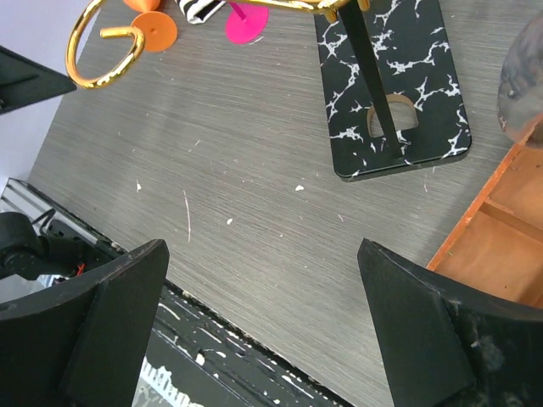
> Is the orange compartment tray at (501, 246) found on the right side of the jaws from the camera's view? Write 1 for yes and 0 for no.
1
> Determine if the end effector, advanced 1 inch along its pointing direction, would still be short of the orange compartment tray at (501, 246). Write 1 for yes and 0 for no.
1
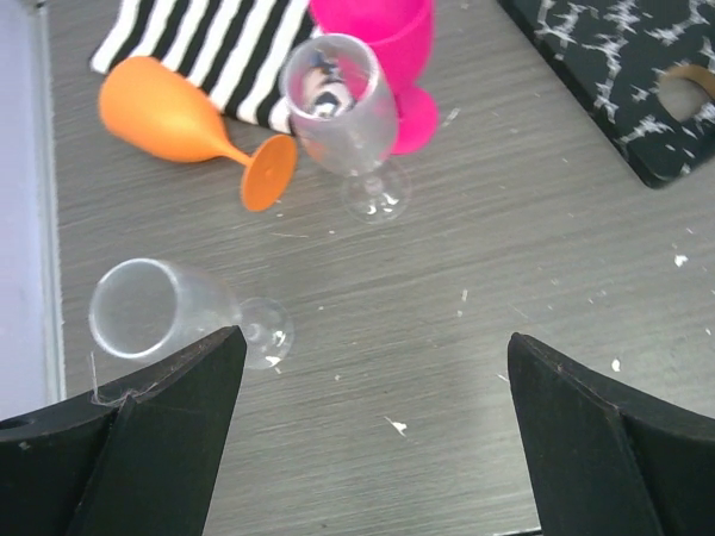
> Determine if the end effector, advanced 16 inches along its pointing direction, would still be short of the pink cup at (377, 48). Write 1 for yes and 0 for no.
0
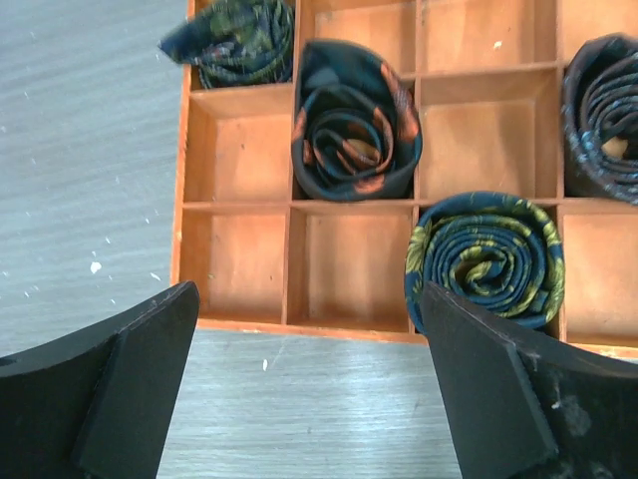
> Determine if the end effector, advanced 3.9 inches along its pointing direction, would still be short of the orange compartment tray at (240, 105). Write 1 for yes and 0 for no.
1
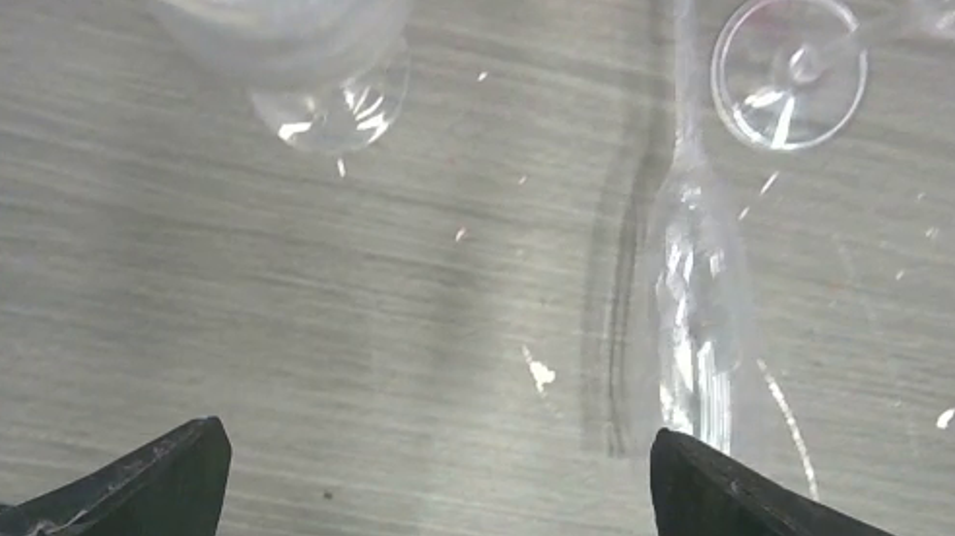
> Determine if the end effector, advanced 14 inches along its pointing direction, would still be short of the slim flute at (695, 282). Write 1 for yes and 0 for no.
0
